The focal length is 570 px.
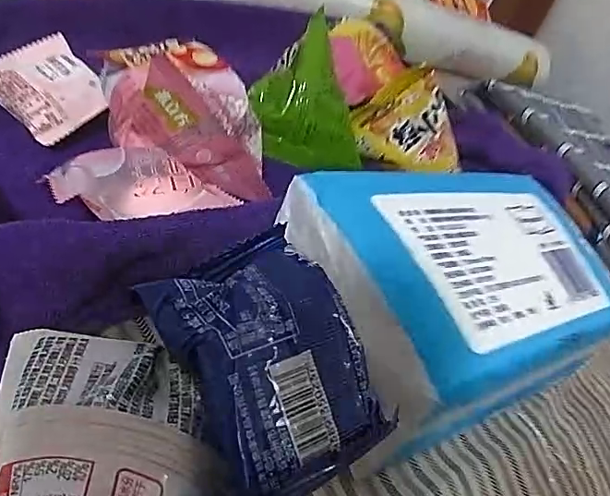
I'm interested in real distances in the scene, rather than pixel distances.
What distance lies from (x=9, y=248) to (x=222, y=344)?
81mm

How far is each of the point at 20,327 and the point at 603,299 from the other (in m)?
0.23

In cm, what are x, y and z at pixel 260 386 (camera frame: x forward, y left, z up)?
(10.5, 0.8, -2.6)

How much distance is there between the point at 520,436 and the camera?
229 mm

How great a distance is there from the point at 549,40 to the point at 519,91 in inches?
13.13

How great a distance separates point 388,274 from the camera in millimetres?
168

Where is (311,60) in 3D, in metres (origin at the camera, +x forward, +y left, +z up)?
(0.283, -0.008, 0.096)

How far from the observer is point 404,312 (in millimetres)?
161

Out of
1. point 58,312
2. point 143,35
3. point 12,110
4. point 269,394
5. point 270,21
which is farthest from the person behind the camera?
point 270,21

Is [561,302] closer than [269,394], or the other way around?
[269,394]

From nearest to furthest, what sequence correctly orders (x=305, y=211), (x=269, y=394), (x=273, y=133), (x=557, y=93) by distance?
(x=269, y=394) < (x=305, y=211) < (x=273, y=133) < (x=557, y=93)

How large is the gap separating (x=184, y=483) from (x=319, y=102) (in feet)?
0.73

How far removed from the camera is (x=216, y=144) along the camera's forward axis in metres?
0.23

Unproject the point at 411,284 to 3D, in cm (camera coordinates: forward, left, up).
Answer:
(16.9, -3.2, -1.0)

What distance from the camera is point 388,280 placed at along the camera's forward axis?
167 millimetres

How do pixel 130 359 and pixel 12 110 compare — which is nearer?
pixel 130 359

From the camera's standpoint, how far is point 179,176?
8.30 inches

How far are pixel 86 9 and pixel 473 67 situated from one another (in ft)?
1.29

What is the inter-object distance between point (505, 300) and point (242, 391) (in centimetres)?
11.6

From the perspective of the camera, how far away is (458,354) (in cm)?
15.9

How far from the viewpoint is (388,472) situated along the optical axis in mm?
190

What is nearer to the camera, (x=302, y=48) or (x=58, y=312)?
(x=58, y=312)

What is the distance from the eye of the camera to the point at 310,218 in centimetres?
18.4
